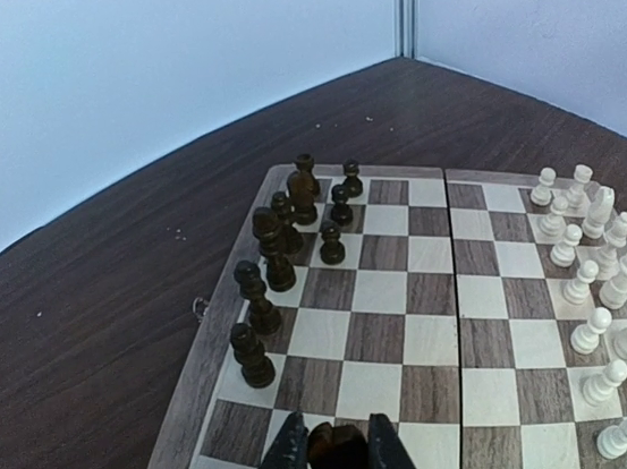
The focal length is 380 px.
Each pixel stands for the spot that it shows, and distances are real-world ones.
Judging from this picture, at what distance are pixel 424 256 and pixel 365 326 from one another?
0.062 meters

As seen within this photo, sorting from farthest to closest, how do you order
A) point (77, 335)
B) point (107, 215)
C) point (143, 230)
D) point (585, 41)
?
point (585, 41) → point (107, 215) → point (143, 230) → point (77, 335)

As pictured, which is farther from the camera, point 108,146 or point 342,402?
point 108,146

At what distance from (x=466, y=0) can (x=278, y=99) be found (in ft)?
1.122

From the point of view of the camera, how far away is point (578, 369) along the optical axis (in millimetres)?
156

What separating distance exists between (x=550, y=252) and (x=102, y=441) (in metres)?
0.305

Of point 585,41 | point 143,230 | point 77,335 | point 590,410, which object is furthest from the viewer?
point 585,41

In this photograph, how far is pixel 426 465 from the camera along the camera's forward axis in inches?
5.49

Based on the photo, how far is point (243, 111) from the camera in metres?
0.492

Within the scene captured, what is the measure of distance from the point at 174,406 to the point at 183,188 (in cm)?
23.5

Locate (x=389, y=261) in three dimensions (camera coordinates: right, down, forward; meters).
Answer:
(0.046, 0.016, 0.228)

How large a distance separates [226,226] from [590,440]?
29.0cm

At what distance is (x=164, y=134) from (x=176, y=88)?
0.187 feet

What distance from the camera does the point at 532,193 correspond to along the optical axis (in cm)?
25.2

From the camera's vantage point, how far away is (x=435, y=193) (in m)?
0.270

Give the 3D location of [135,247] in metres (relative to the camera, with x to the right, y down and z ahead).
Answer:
(-0.153, 0.011, 0.305)

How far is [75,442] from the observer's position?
0.181 metres

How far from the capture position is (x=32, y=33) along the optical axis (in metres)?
0.277

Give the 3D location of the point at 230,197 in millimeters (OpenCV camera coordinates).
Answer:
(-75, -33, 338)

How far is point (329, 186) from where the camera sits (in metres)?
0.292

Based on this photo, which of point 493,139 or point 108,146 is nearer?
point 493,139

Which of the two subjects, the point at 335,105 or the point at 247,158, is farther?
the point at 335,105

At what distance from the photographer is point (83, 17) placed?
0.305 m
